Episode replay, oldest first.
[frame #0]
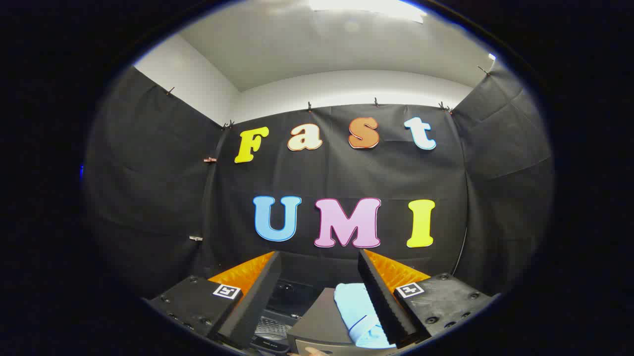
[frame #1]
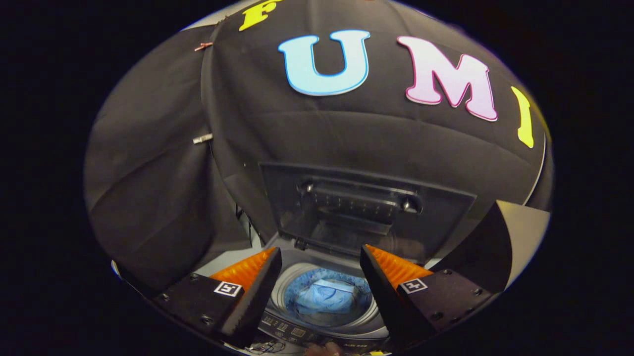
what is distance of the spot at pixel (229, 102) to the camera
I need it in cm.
Around 59.1 centimetres
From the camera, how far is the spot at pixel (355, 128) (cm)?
Around 49.5 centimetres
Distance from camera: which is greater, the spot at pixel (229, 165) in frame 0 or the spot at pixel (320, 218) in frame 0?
The spot at pixel (229, 165) in frame 0
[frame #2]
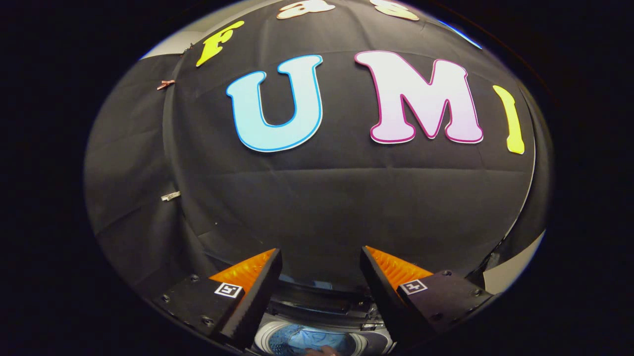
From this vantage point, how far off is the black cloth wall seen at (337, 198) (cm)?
Around 45.9 centimetres
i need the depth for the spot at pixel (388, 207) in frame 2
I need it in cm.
Around 43.1 centimetres
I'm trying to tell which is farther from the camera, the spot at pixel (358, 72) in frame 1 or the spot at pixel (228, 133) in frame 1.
The spot at pixel (228, 133) in frame 1
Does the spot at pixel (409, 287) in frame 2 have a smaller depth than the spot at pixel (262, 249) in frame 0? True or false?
True
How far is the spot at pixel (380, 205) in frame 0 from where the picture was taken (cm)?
Around 81.8 centimetres
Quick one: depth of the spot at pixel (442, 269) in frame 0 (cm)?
Around 59.6 centimetres
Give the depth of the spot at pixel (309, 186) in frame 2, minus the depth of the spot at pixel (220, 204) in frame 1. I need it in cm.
-43.8 centimetres
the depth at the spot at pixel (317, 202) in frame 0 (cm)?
Around 90.9 centimetres
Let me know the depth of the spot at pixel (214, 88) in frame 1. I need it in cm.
Around 54.1 centimetres
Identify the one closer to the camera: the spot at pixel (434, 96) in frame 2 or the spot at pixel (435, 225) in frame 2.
The spot at pixel (434, 96) in frame 2
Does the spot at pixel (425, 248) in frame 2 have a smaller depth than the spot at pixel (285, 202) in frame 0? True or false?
True
